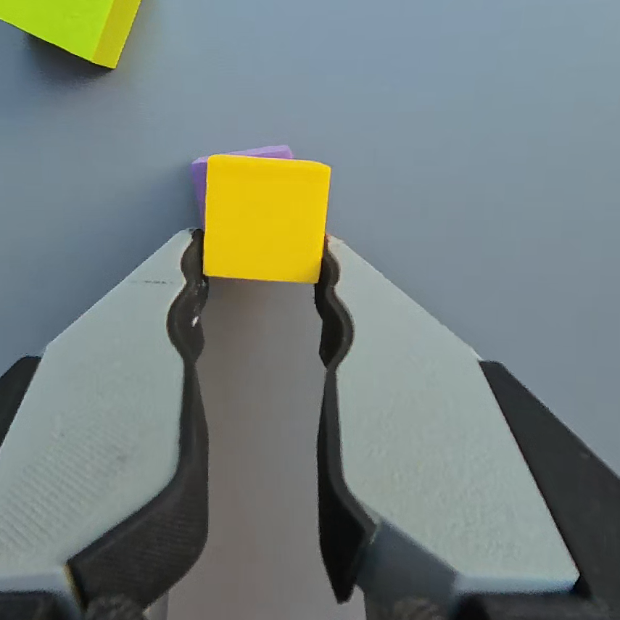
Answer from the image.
<question>Who's closer to the camera, the spot at <412, 527> or the spot at <101, 0>?</question>
<answer>The spot at <412, 527> is in front.</answer>
<question>Of the spot at <125, 230> and the spot at <36, 503>, which is a longer way from the camera?</question>
<answer>Looks like the spot at <125, 230>.</answer>
<question>I need the actual distance from the spot at <470, 440> to the spot at <36, 503>, not the on-screen one. Answer in metres. No need to be exact.</question>
<answer>Straight line: 0.06 m.</answer>
<question>Relative to the spot at <470, 440>, how far back does the spot at <325, 79> sit? Answer in metres. No need to be exact.</question>
<answer>That's about 0.08 m.</answer>
